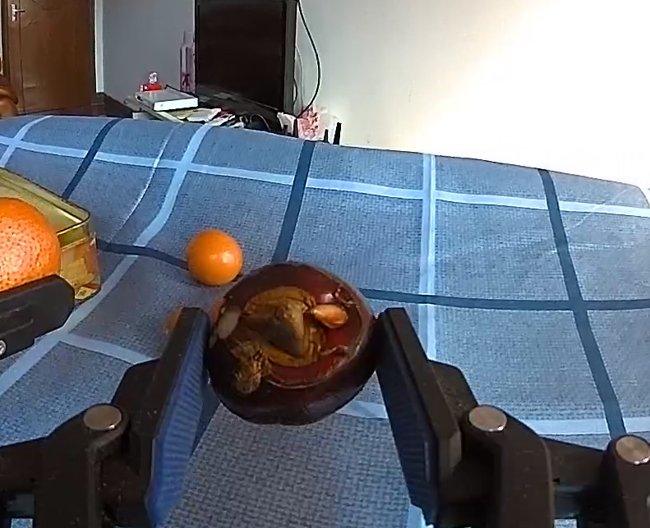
**Checking: how far is pixel (27, 187) from my camera right now (inches)? A rough figure will do.**
Roughly 13 inches.

**From pixel (546, 5), how far is pixel (509, 390) (inches)? A rough figure will do.**
47 inches or so.

**I'm trying to figure out if pixel (368, 84) or pixel (25, 485) is closer to the camera. Which?**
Pixel (25, 485) is closer to the camera.

**Is pixel (498, 52) located more distant from the camera compared to pixel (546, 5)?**
yes

**Has pixel (509, 390) got more than 7 inches of space between it and the camera?**
yes

**Looking at this photo, what's the depth of pixel (607, 275) (inches)? A rough figure will do.**
Depth: 13 inches.

